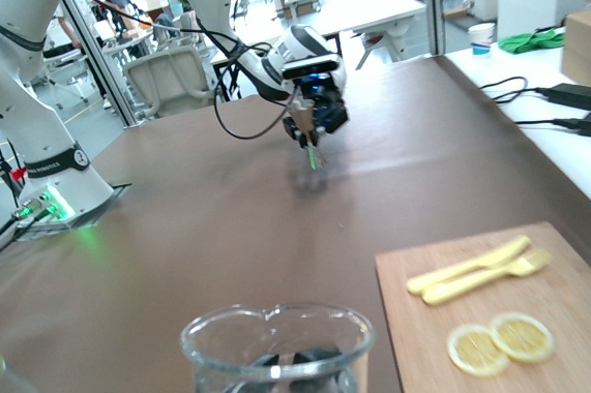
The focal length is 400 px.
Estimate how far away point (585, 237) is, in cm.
51.9
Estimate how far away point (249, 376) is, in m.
0.112
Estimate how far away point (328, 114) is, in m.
0.764
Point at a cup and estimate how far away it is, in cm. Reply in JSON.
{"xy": [274, 384], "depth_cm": 11.5}
